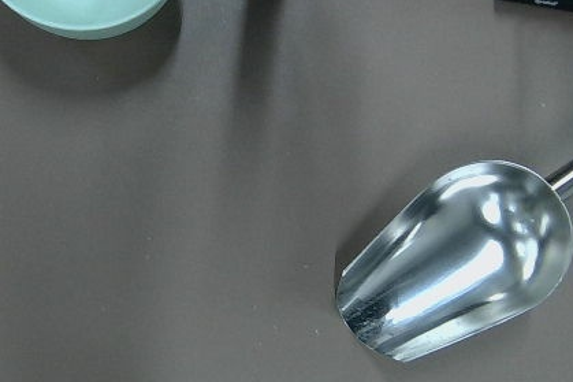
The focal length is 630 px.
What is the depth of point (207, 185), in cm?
42.5
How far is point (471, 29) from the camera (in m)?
0.449
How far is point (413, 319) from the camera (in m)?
0.400
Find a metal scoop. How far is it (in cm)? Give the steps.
Position in the image: (475, 252)
Endpoints: (478, 163), (539, 301)
Size in pixels = √((539 - 478)² + (301 - 163)²) = 151 px
Actual size ≈ 9.3 cm
Depth = focal length · actual size / size in pixels = 630 · 9.3 / 151 = 38.8 cm
